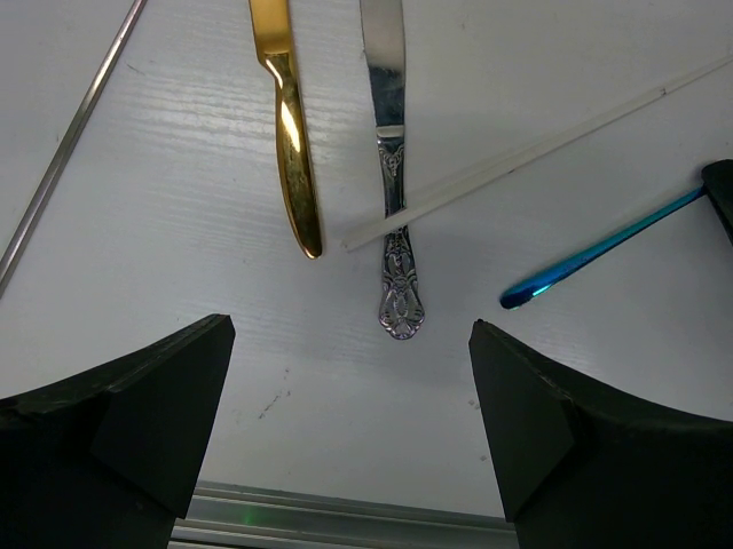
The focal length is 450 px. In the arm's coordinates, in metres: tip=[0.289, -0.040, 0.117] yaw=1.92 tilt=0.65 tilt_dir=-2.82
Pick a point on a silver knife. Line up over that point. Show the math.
Silver knife: pixel (401, 309)
Where the gripper would land: (351, 262)
Gap right in the picture ~ 0.029 m
Gap up in the picture ~ -0.026 m
Picture right, in the arm's axes = (cos(yaw), sin(yaw)) = (cos(1.92), sin(1.92)) = (-0.342, 0.940)
Picture up, in the arm's axes = (-sin(yaw), cos(yaw)) = (-0.940, -0.342)
Move = gap right * picture right + gap up * picture up = 0.029 * (-0.342, 0.940) + (-0.026) * (-0.940, -0.342) = (0.015, 0.036) m
Target = tip + move = (0.289, -0.040) + (0.015, 0.036) = (0.304, -0.004) m
Distance to move = sqrt(0.015**2 + 0.036**2) = 0.039 m
Lined up before moving (within 0.02 m)? 0.039 >= 0.02, so no
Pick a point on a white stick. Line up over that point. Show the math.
White stick: pixel (456, 185)
Where the gripper would land: (351, 262)
Gap right in the picture ~ 0.056 m
Gap up in the picture ~ 0.043 m
Picture right, in the arm's axes = (cos(yaw), sin(yaw)) = (cos(1.92), sin(1.92)) = (-0.342, 0.940)
Picture up, in the arm's axes = (-sin(yaw), cos(yaw)) = (-0.940, -0.342)
Move = gap right * picture right + gap up * picture up = 0.056 * (-0.342, 0.940) + 0.043 * (-0.940, -0.342) = (-0.060, 0.038) m
Target = tip + move = (0.289, -0.040) + (-0.060, 0.038) = (0.229, -0.002) m
Distance to move = sqrt((-0.060)**2 + 0.038**2) = 0.071 m
Lined up before moving (within 0.02 m)? 0.071 >= 0.02, so no
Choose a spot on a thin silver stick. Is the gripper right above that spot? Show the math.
Thin silver stick: pixel (24, 231)
Where the gripper would land: (351, 262)
Gap right in the picture ~ -0.181 m
Gap up in the picture ~ 0.017 m
Picture right, in the arm's axes = (cos(yaw), sin(yaw)) = (cos(1.92), sin(1.92)) = (-0.342, 0.940)
Picture up, in the arm's axes = (-sin(yaw), cos(yaw)) = (-0.940, -0.342)
Move = gap right * picture right + gap up * picture up = -0.181 * (-0.342, 0.940) + 0.017 * (-0.940, -0.342) = (0.046, -0.176) m
Target = tip + move = (0.289, -0.040) + (0.046, -0.176) = (0.335, -0.216) m
Distance to move = sqrt(0.046**2 + (-0.176)**2) = 0.182 m
Lined up (within 0.02 m)? 0.182 >= 0.02, so no
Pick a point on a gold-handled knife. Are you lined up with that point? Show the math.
Gold-handled knife: pixel (270, 17)
Where the gripper would land: (351, 262)
Gap right in the picture ~ -0.039 m
Gap up in the picture ~ 0.124 m
Picture right, in the arm's axes = (cos(yaw), sin(yaw)) = (cos(1.92), sin(1.92)) = (-0.342, 0.940)
Picture up, in the arm's axes = (-sin(yaw), cos(yaw)) = (-0.940, -0.342)
Move = gap right * picture right + gap up * picture up = -0.039 * (-0.342, 0.940) + 0.124 * (-0.940, -0.342) = (-0.103, -0.079) m
Target = tip + move = (0.289, -0.040) + (-0.103, -0.079) = (0.186, -0.119) m
Distance to move = sqrt((-0.103)**2 + (-0.079)**2) = 0.130 m
Lined up (within 0.02 m)? 0.130 >= 0.02, so no
